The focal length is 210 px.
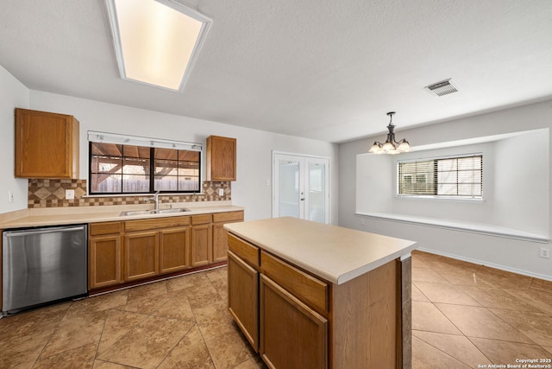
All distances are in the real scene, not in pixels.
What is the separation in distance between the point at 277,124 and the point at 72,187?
10.3ft

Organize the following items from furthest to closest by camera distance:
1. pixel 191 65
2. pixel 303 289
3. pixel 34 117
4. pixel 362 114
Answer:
pixel 362 114 > pixel 34 117 > pixel 191 65 > pixel 303 289

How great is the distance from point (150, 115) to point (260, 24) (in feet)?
8.28

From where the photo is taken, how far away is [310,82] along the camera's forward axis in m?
2.26

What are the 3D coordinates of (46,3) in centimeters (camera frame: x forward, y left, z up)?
(129, 143, 113)

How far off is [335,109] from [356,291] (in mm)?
2665

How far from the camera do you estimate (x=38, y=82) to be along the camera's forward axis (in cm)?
232

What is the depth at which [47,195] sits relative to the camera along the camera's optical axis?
2.54m

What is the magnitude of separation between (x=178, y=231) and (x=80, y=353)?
1.45m

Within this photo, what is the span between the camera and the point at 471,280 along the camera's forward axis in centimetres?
280

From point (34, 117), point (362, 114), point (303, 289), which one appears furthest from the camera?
point (362, 114)

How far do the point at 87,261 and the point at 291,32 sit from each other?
307 centimetres

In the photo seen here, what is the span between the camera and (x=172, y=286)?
2.64 m

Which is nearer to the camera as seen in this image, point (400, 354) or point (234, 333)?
point (400, 354)

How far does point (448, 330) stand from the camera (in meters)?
1.84

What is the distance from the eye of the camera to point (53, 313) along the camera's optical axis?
2078 mm

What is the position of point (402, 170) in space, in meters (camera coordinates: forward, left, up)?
(5.03, -3.06, 0.33)

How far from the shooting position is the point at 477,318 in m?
2.00

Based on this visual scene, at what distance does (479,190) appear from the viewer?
390 centimetres

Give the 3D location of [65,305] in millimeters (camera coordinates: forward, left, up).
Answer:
(2217, 2242, -1289)

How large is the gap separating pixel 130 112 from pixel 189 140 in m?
0.87

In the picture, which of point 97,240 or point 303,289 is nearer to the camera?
point 303,289

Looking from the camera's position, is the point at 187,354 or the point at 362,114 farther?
the point at 362,114
